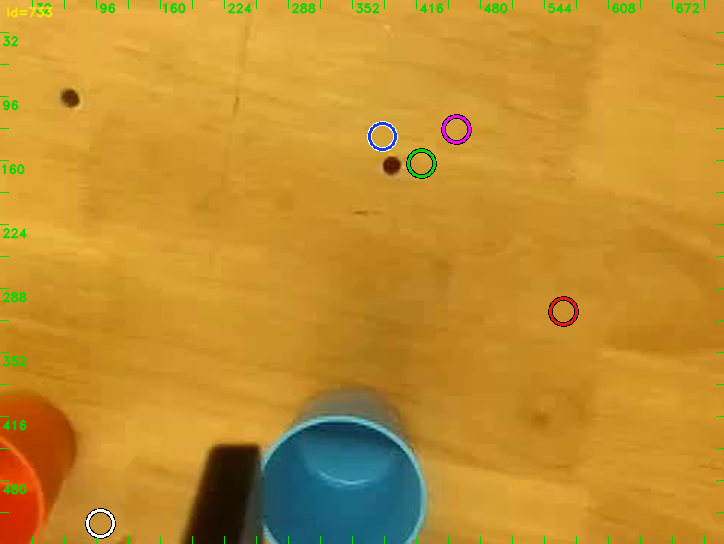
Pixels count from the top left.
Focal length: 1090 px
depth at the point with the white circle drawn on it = 58.3 cm
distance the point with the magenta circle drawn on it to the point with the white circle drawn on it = 28.1 cm
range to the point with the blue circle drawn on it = 54.0 cm
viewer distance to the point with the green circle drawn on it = 54.1 cm
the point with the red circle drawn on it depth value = 54.8 cm
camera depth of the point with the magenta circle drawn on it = 53.7 cm
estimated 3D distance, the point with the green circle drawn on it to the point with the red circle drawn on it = 10.2 cm
